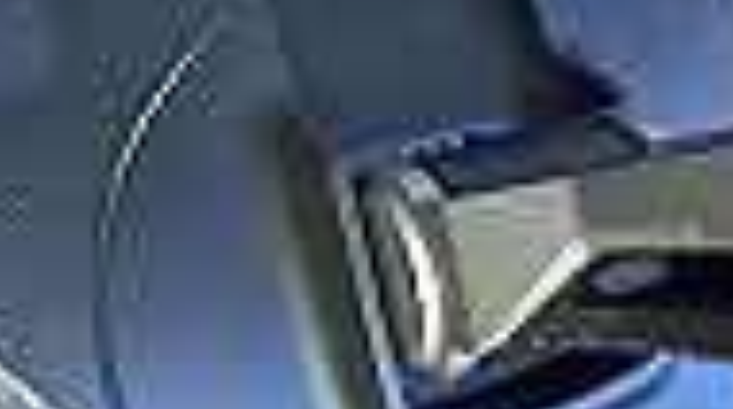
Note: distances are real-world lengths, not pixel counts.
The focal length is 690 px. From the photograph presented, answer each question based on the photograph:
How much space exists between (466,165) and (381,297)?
0.087 meters

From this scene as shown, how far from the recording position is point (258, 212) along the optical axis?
410 mm

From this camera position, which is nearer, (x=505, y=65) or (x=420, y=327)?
(x=420, y=327)

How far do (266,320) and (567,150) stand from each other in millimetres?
197

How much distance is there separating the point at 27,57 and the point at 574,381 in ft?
1.253

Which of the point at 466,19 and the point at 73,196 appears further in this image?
the point at 466,19

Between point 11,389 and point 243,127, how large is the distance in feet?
0.632

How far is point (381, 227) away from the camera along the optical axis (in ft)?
1.243

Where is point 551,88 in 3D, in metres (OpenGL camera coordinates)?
(0.134, 0.083, -0.508)

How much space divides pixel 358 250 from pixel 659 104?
27.9 centimetres

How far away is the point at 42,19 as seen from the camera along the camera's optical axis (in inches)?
15.52

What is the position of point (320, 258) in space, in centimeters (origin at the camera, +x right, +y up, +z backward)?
(-2.7, -3.2, -40.4)

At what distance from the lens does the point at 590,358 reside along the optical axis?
17.96 inches

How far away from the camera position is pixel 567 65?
0.501 meters

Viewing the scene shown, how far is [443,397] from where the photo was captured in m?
0.426

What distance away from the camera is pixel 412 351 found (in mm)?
377

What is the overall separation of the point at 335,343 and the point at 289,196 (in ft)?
0.299

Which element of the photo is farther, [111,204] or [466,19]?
[466,19]

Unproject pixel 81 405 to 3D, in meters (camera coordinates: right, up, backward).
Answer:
(-0.153, -0.107, -0.362)

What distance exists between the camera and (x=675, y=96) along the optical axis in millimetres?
529

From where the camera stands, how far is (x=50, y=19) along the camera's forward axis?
1.299 ft
